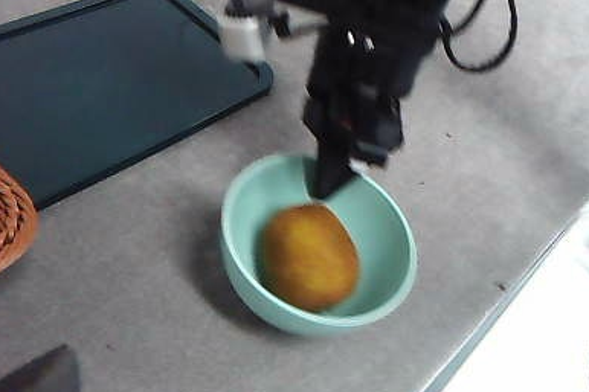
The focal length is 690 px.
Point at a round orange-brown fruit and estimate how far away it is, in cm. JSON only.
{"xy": [312, 266], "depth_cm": 41.7}
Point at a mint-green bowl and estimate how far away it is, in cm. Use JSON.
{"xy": [270, 186], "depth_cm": 44.4}
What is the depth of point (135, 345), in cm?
40.5
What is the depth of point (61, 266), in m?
0.425
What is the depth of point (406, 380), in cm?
44.3
